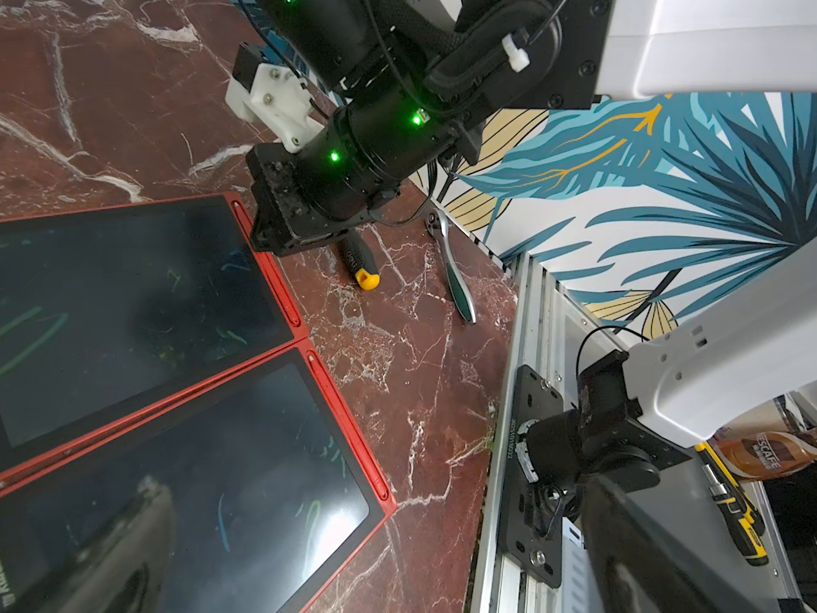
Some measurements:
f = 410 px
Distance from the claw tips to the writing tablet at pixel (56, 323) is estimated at 25.3 cm.
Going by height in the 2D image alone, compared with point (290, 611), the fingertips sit higher.
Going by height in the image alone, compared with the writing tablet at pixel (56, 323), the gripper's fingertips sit lower.
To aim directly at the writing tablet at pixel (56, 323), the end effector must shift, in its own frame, down.
